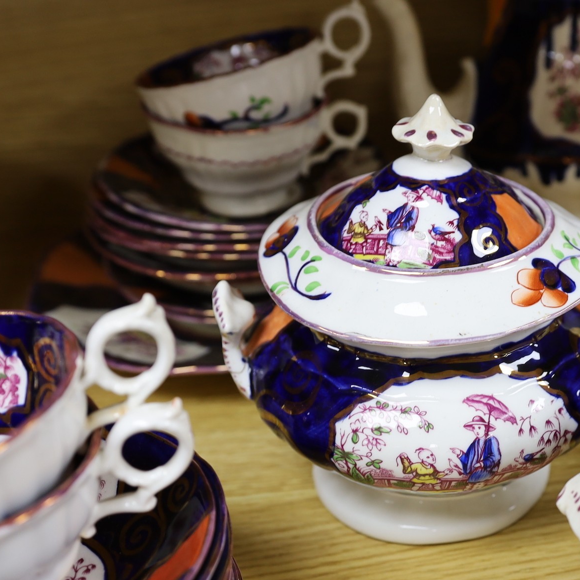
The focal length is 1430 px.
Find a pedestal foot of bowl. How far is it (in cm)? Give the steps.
Position in the image: (426, 509)
Opposite edges: (321, 500), (531, 507)
Apparent size = √((531 - 321)² + (507 - 500)²) = 210 px
Real size ≈ 8.7 cm
Depth = focal length × real size / apparent size = 1430 × 8.7 / 210 = 59.2 cm
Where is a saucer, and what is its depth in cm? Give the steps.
Position in the image: (101, 293)
Opposite edges: (39, 268), (225, 371)
Apparent size = √((225 - 39)² + (371 - 268)²) = 213 px
Real size ≈ 10.2 cm
Depth = focal length × real size / apparent size = 1430 × 10.2 / 213 = 68.5 cm
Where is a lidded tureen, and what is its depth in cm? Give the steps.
Position in the image: (431, 339)
Opposite edges: (380, 538), (470, 126)
Apparent size = √((470 - 380)² + (538 - 126)²) = 422 px
Real size ≈ 16.1 cm
Depth = focal length × real size / apparent size = 1430 × 16.1 / 422 = 54.6 cm
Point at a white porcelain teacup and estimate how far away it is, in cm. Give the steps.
Position in the image: (256, 158)
Opposite edges: (181, 168), (363, 136)
Apparent size = √((363 - 181)² + (168 - 136)²) = 185 px
Real size ≈ 8.8 cm
Depth = focal length × real size / apparent size = 1430 × 8.8 / 185 = 68.0 cm
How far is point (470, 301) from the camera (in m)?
0.531
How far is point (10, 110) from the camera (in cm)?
75.8
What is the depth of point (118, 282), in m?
0.685
